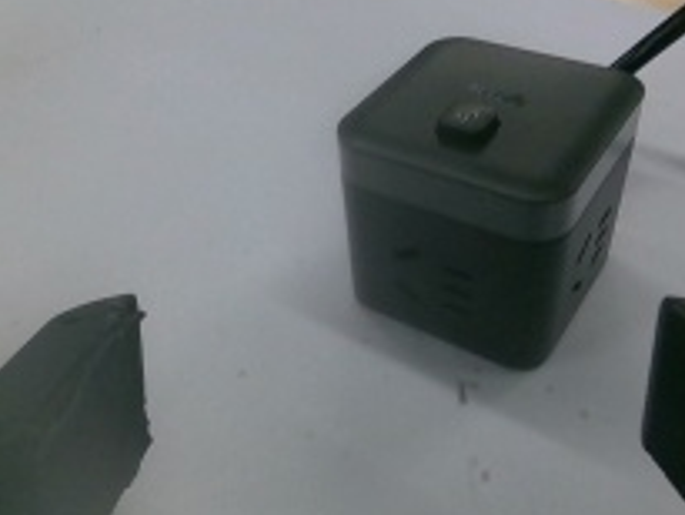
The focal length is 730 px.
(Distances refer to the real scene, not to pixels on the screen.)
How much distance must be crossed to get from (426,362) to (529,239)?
50 millimetres

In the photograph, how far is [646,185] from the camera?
23.8 centimetres

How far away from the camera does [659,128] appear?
0.852ft

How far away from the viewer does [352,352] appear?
19.6 cm

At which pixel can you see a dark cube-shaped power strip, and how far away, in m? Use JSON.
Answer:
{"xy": [489, 195], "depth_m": 0.157}

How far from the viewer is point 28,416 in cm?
6.7

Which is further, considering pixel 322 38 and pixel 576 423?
pixel 322 38

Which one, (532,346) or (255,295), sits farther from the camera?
(255,295)

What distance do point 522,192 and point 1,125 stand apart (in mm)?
240

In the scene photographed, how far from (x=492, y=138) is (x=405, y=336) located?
2.39 inches

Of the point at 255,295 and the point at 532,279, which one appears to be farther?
the point at 255,295

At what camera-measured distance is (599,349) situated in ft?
0.622

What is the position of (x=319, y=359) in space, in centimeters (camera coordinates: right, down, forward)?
(-0.6, 2.8, 19.6)

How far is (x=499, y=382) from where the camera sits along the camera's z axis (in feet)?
0.605

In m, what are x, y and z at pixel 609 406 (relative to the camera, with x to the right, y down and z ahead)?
(0.065, 0.036, 0.176)

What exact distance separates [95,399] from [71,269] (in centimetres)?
16.7

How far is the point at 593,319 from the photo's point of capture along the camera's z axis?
198 mm

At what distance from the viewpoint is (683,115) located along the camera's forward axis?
0.265 m
